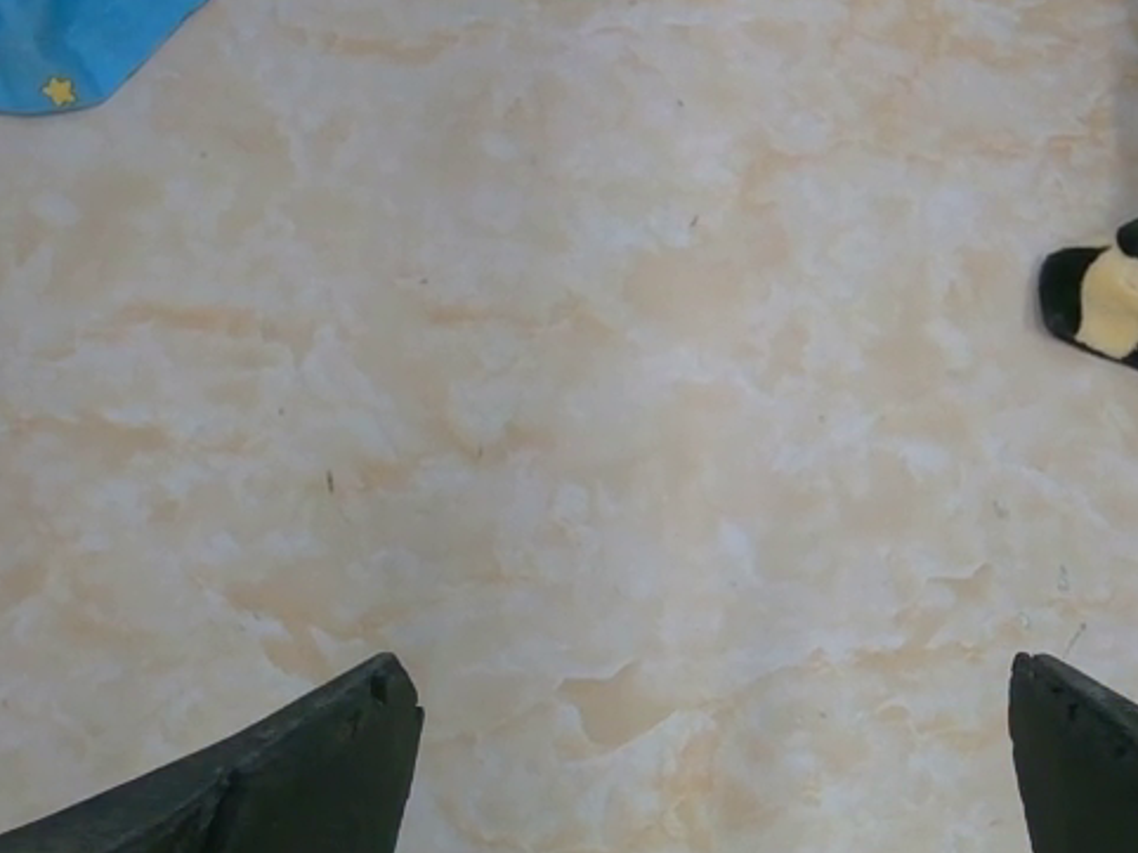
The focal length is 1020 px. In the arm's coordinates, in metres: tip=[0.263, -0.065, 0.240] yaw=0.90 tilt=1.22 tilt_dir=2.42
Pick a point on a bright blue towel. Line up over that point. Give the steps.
Bright blue towel: pixel (8, 48)
Where the gripper would land: (622, 824)
Gap right in the image: about -0.248 m
Gap up in the image: about 0.279 m
Image right, in the arm's axes = (cos(yaw), sin(yaw)) = (cos(0.90), sin(0.90)) = (0.622, 0.783)
Image up, in the arm's axes = (-sin(yaw), cos(yaw)) = (-0.783, 0.622)
Move = gap right * image right + gap up * image up = -0.248 * (0.622, 0.783) + 0.279 * (-0.783, 0.622) = (-0.373, -0.021) m
New position = tip + move = (0.263, -0.065) + (-0.373, -0.021) = (-0.110, -0.086) m
Length of the move = sqrt((-0.373)^2 + (-0.021)^2) = 0.374 m
Lined up already (within 0.02 m)? 0.374 >= 0.02, so no
